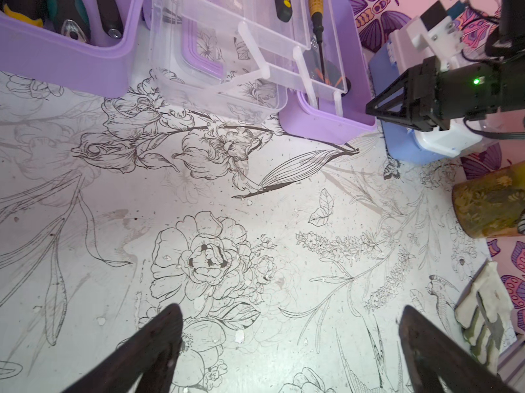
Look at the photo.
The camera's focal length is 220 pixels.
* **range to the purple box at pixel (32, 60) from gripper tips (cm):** 29.3
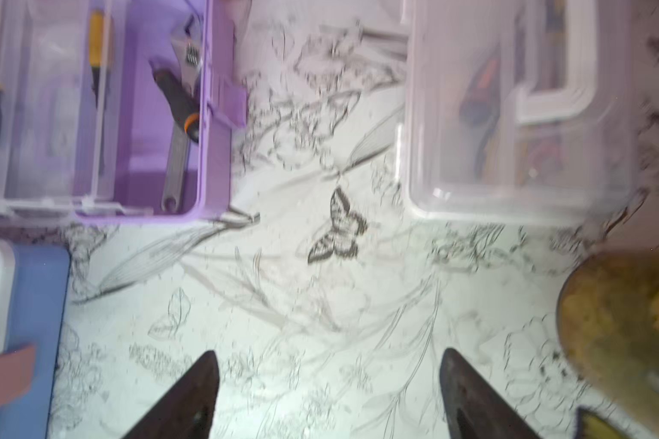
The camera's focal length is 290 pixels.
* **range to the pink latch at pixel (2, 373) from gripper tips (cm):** 42.3
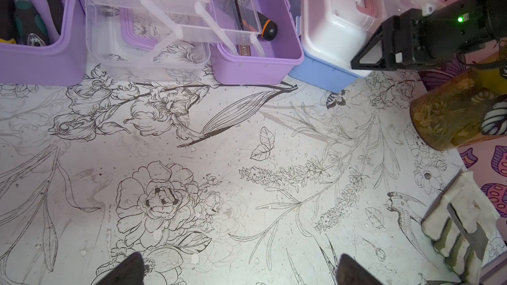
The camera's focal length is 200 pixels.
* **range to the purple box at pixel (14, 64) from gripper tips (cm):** 32.6
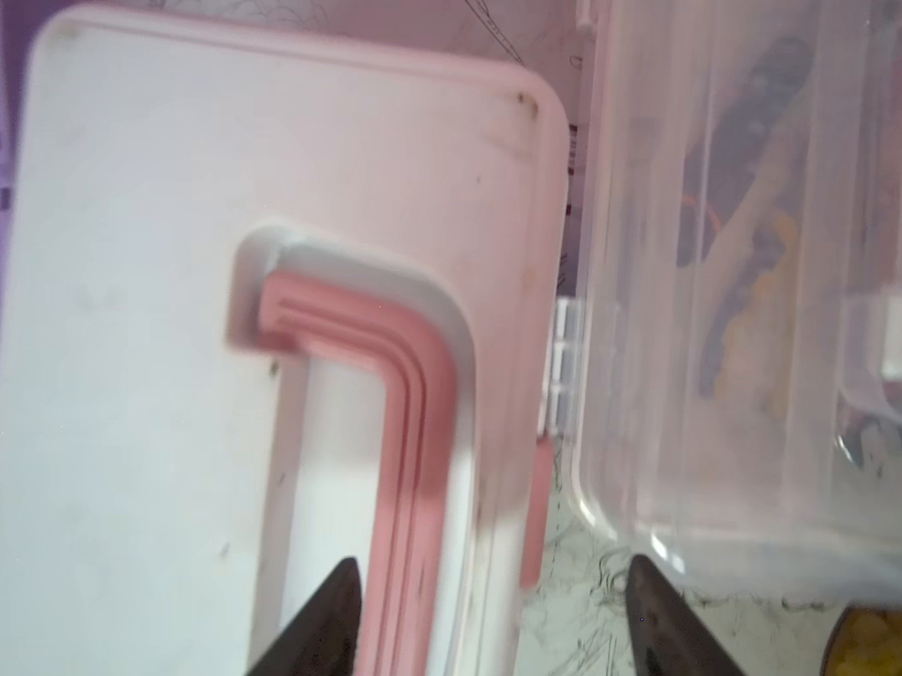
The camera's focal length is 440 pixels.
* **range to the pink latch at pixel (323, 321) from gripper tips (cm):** 7.1
